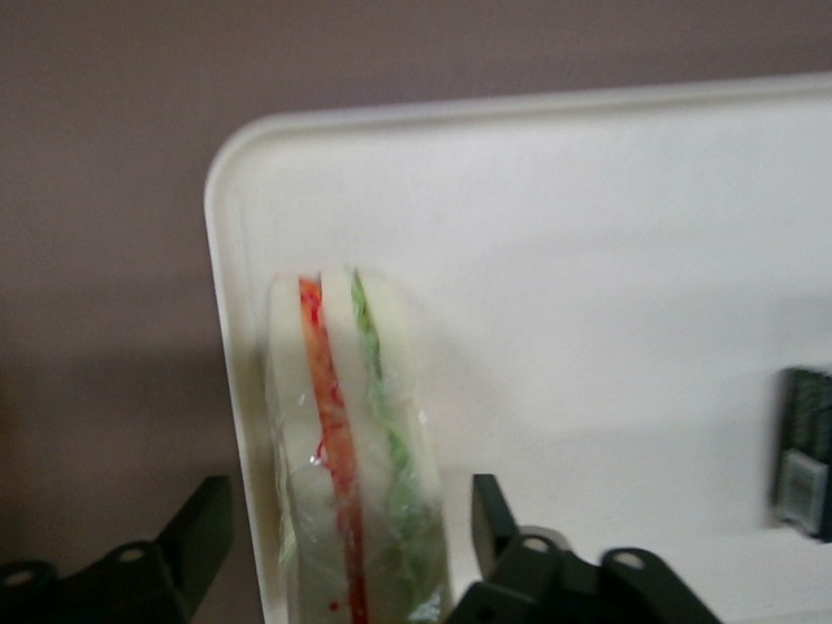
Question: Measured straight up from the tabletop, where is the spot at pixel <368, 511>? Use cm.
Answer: 7.1 centimeters

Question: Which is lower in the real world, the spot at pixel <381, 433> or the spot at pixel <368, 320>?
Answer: the spot at pixel <368, 320>

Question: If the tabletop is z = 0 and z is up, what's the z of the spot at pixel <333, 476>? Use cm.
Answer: 6.6 centimeters

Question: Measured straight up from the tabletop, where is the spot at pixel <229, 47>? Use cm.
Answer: 0.0 centimeters

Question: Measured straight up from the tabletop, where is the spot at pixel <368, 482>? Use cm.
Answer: 6.7 centimeters

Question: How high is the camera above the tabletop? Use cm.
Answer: 21.7 centimeters

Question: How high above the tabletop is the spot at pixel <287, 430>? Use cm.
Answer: 5.3 centimeters

